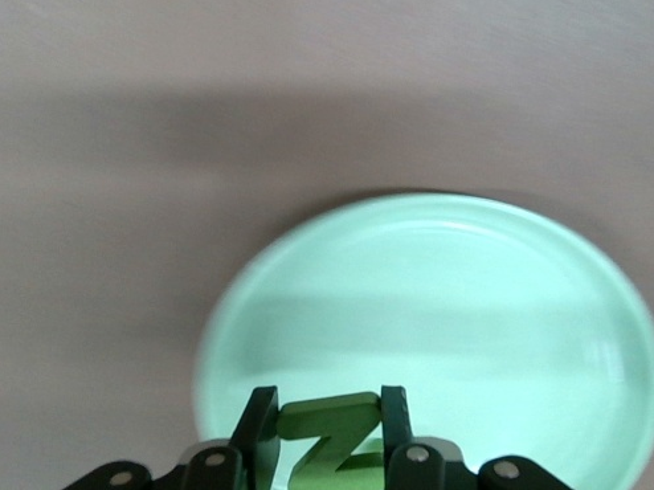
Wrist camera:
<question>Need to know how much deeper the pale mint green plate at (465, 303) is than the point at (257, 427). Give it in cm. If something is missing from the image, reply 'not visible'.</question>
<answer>~8.8 centimetres.</answer>
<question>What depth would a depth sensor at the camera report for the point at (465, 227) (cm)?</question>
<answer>~20.9 centimetres.</answer>
